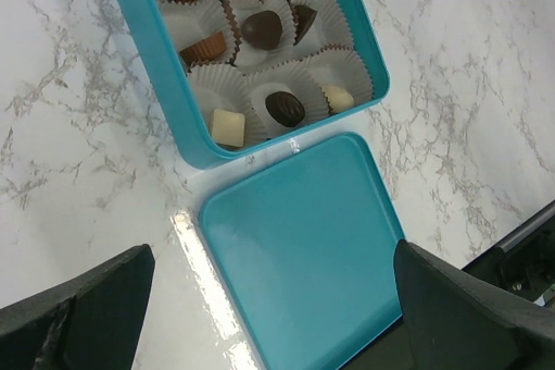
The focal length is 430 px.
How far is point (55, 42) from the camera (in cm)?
29.9
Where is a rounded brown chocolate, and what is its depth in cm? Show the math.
Position in the image: (261, 28)
Edges: (257, 47), (266, 10)
Size in the image = √((266 − 257)² + (47 − 10)²) = 38 px
True size ≈ 3.1 cm
Distance = focal length × true size ÷ size in the image = 430 × 3.1 ÷ 38 = 35.1 cm
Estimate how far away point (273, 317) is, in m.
0.362
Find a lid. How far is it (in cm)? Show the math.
Position in the image: (302, 235)
Edges: (273, 166), (359, 350)
Size in the image = √((359 − 273)² + (350 − 166)²) = 203 px
True size ≈ 18.9 cm
Distance = focal length × true size ÷ size in the image = 430 × 18.9 ÷ 203 = 40.0 cm
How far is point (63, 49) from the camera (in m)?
0.301
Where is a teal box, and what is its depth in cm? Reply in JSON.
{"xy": [200, 150], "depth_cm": 30.2}
